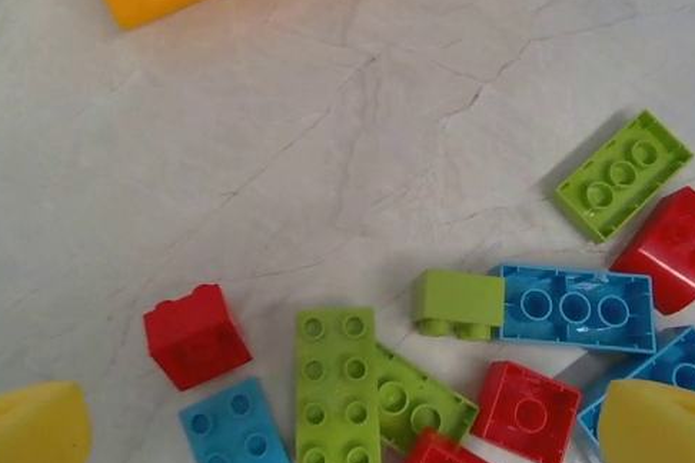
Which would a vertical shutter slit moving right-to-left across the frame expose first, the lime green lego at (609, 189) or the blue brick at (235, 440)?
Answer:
the lime green lego
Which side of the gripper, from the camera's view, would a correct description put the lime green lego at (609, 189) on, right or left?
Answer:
right
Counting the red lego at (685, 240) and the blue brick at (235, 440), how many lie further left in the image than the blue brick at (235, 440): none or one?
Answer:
none
